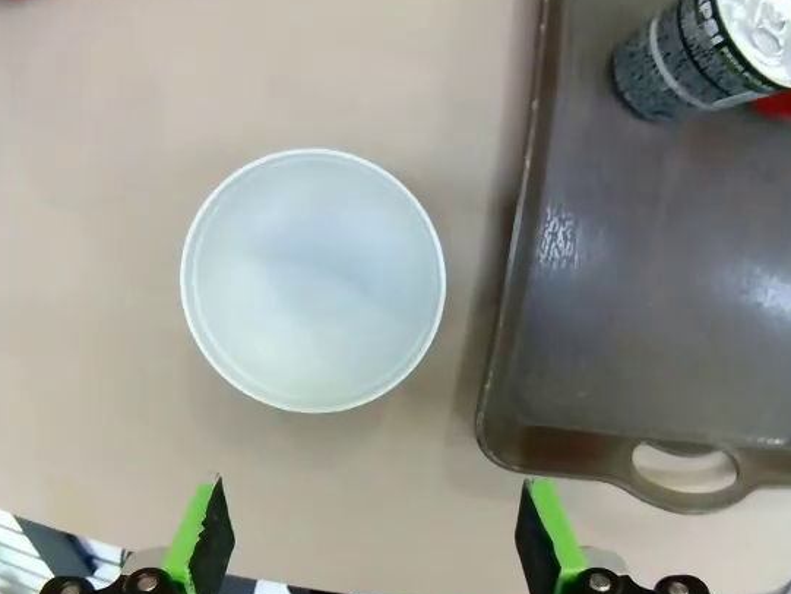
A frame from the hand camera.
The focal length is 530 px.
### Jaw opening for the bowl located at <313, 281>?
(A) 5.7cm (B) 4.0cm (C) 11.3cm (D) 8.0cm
(C) 11.3cm

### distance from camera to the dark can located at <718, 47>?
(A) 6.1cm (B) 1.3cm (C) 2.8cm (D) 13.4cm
(D) 13.4cm

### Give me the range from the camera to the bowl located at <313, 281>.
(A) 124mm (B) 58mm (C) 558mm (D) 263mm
(D) 263mm

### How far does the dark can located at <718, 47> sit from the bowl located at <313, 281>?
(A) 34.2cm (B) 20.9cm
(B) 20.9cm

